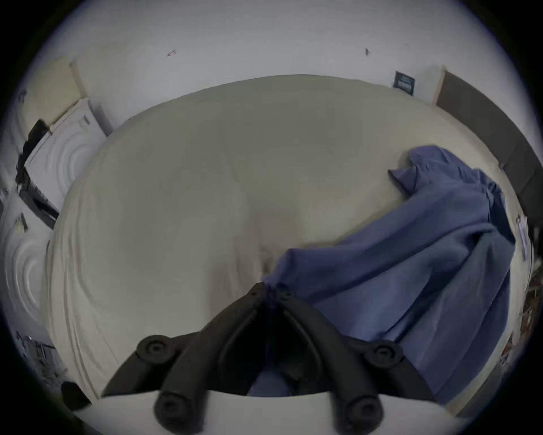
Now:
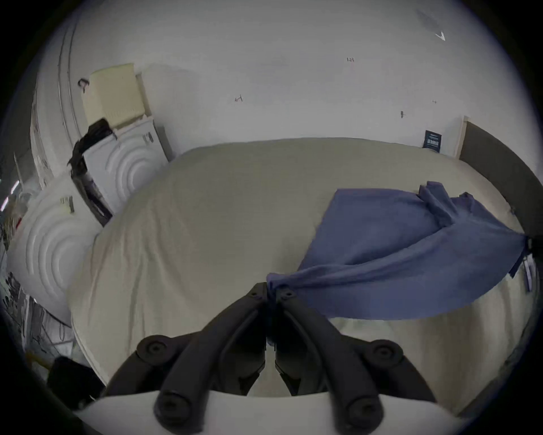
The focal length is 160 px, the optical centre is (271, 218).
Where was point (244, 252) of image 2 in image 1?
[132, 219]
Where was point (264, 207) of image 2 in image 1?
[166, 155]
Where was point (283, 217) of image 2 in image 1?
[183, 161]
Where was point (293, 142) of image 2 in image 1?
[232, 85]
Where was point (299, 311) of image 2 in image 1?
on the gripper
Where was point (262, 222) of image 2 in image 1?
[158, 174]
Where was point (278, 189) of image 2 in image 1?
[191, 130]
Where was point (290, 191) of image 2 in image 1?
[203, 129]
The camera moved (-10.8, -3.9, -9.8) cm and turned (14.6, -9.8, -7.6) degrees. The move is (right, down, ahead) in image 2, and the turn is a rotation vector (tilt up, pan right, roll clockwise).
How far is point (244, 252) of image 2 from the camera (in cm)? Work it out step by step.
Same point in image 1: (132, 219)
Lens distortion: too large to triangulate
Depth ~ 28.5 cm
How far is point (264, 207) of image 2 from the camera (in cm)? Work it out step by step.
Same point in image 1: (166, 155)
Lens distortion: too large to triangulate
Depth ~ 37.0 cm
